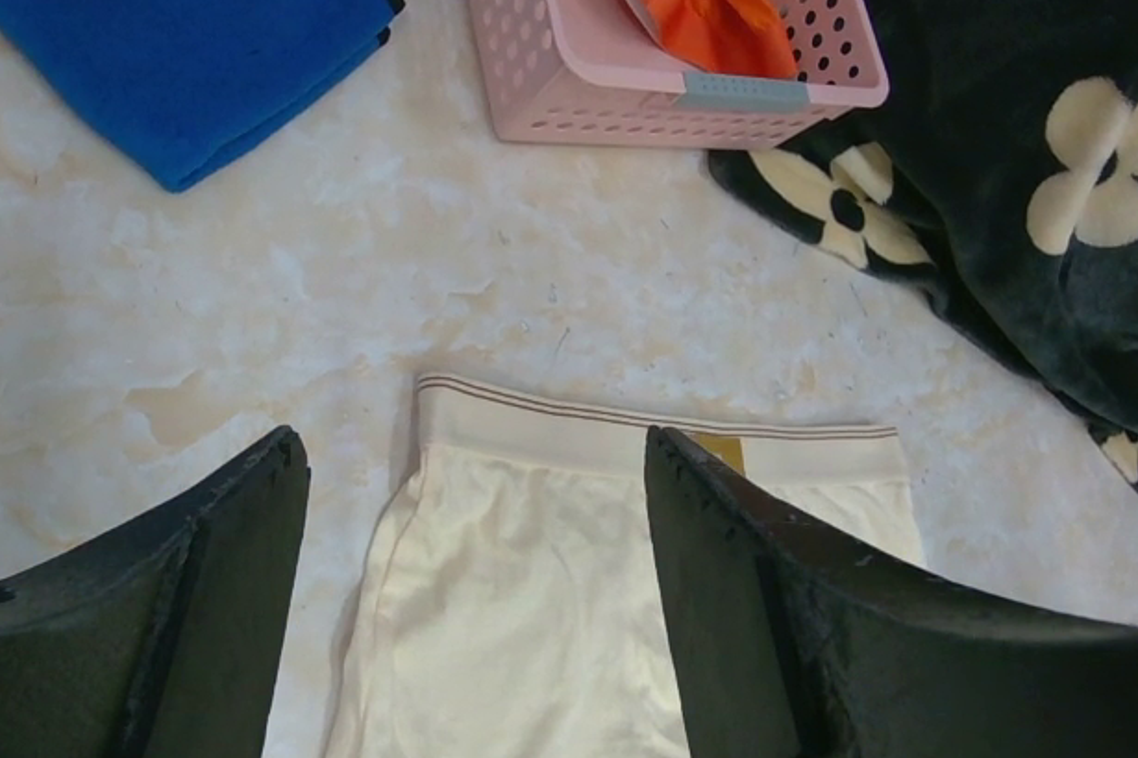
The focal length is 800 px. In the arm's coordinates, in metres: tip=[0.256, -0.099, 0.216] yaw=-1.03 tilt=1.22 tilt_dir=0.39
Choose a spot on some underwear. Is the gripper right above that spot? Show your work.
Underwear: pixel (509, 672)
Spot straight below the gripper: (281, 533)
Gap right in the image ~ 0.103 m
Gap up in the image ~ -0.055 m
Image right, in the arm's axes = (cos(yaw), sin(yaw)) = (cos(-1.03), sin(-1.03)) = (0.515, -0.857)
Image up, in the arm's axes = (-sin(yaw), cos(yaw)) = (0.857, 0.515)
Move = gap right * image right + gap up * image up = 0.103 * (0.515, -0.857) + (-0.055) * (0.857, 0.515) = (0.006, -0.117) m
Goal = tip + move = (0.256, -0.099) + (0.006, -0.117) = (0.262, -0.216) m
Distance to move = sqrt(0.006**2 + (-0.117)**2) = 0.117 m
Lined up (within 0.02 m)? 0.117 >= 0.02, so no
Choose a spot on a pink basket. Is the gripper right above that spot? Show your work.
Pink basket: pixel (585, 85)
Spot straight below the gripper: (281, 533)
Gap right in the image ~ 0.104 m
Gap up in the image ~ 0.192 m
Image right, in the arm's axes = (cos(yaw), sin(yaw)) = (cos(-1.03), sin(-1.03)) = (0.515, -0.857)
Image up, in the arm's axes = (-sin(yaw), cos(yaw)) = (0.857, 0.515)
Move = gap right * image right + gap up * image up = 0.104 * (0.515, -0.857) + 0.192 * (0.857, 0.515) = (0.218, 0.010) m
Goal = tip + move = (0.256, -0.099) + (0.218, 0.010) = (0.474, -0.089) m
Distance to move = sqrt(0.218**2 + 0.010**2) = 0.218 m
Lined up (within 0.02 m)? 0.218 >= 0.02, so no
